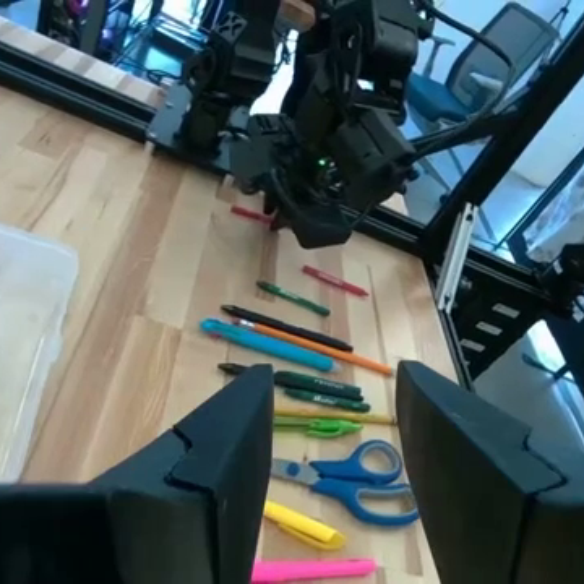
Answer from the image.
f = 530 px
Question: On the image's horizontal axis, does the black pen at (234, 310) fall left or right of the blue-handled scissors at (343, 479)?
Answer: left

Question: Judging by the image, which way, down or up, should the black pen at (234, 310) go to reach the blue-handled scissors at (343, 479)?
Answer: down

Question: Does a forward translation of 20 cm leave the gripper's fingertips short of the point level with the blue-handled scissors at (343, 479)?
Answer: yes

